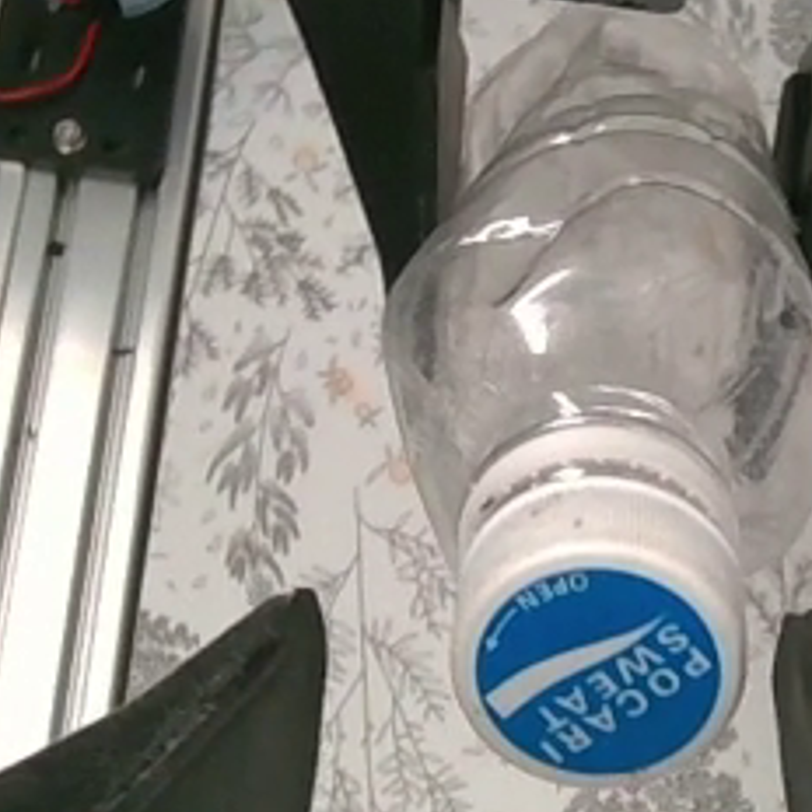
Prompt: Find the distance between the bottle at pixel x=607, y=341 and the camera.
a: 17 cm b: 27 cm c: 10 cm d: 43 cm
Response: a

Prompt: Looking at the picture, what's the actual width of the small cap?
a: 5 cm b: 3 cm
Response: b

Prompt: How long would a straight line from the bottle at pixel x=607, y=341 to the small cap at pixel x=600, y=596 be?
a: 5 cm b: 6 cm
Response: a

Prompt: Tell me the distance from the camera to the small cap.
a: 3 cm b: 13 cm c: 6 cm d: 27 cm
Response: b

